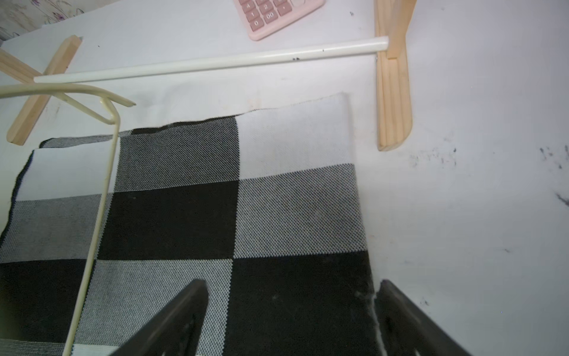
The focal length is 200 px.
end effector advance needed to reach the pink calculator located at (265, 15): 0.285 m
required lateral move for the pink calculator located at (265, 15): Left
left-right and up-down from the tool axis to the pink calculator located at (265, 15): Left 0.032 m and up 0.153 m
